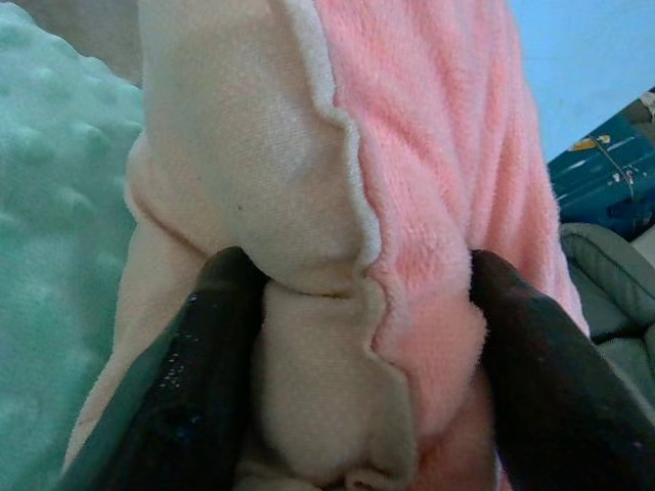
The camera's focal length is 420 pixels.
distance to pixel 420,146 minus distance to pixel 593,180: -0.876 m.
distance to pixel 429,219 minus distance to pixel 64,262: -0.048 m.
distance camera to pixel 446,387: 0.065 m.
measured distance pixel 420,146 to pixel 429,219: 0.015 m.
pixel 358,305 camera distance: 0.066 m.
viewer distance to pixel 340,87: 0.066 m.
